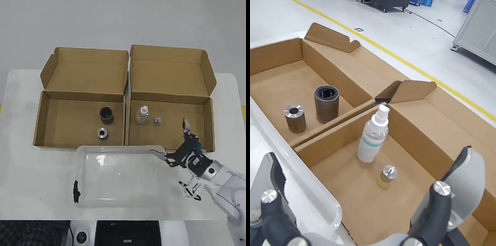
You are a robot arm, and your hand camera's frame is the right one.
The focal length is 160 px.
### The grey steel cylinder at pixel <294, 118> — real length?
2.4 in

### What's the 3D distance the dark metal sleeve at pixel <326, 103> to the white spray bottle at pixel <373, 136>?
5.1 in

### For a 3 in opening, is the white spray bottle at pixel <373, 136> narrow enough? (yes/no)
yes

### Can the hand, opened 2.6 in, get around the grey steel cylinder at pixel <294, 118>? (yes/no)
yes

### What distance separates the small silver-capped fitting at pixel <387, 177> from the camera?
10.6 in

